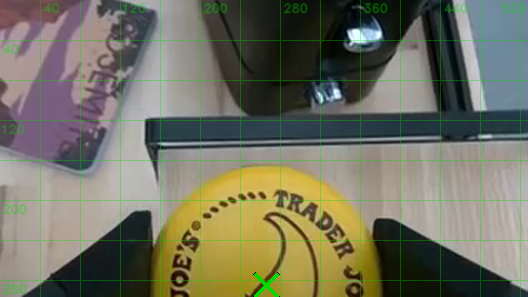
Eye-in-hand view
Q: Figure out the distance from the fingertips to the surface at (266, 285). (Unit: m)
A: 0.015 m
